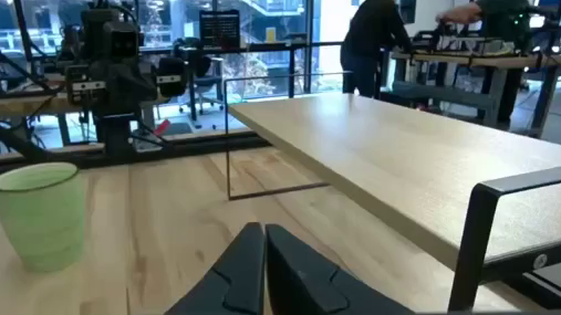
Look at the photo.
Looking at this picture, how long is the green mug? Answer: roughly 4.8 in
